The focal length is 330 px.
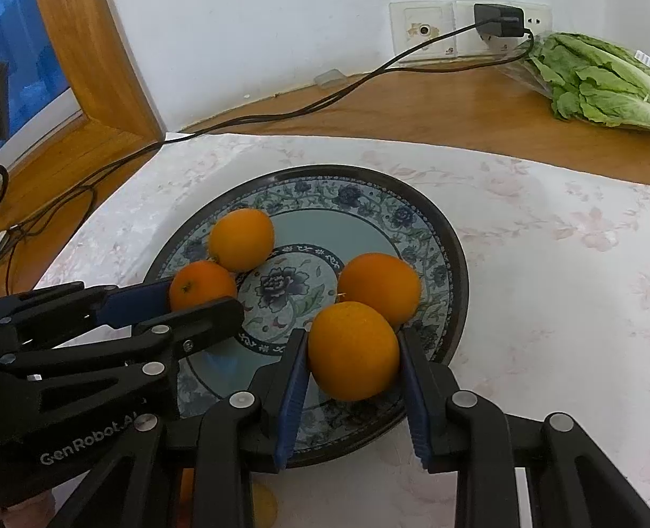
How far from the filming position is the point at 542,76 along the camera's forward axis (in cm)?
24.5

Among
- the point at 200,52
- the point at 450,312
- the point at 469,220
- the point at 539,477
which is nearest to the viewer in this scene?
the point at 539,477

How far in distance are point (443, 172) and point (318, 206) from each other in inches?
3.59

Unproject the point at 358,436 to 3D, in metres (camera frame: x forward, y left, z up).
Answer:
(0.105, -0.011, -0.061)

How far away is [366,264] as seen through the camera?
0.434 ft

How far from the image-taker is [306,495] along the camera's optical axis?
0.355ft

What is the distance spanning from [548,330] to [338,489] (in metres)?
0.116

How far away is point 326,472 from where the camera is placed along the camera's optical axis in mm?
113

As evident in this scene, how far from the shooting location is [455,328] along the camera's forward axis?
12.0 cm

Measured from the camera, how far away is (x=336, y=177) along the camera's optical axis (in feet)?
0.668

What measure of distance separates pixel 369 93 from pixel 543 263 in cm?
27.4

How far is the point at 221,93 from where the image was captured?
0.375m

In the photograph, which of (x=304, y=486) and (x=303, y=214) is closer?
(x=304, y=486)

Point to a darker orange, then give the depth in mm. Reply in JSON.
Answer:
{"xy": [202, 285], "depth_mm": 147}

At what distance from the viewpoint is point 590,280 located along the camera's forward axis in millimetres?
131

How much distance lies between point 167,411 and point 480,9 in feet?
1.610

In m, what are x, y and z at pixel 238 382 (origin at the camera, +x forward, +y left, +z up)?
(0.142, 0.041, -0.055)

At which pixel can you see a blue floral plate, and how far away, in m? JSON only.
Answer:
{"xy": [441, 237], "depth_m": 0.153}

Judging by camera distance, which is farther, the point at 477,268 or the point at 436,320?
the point at 477,268
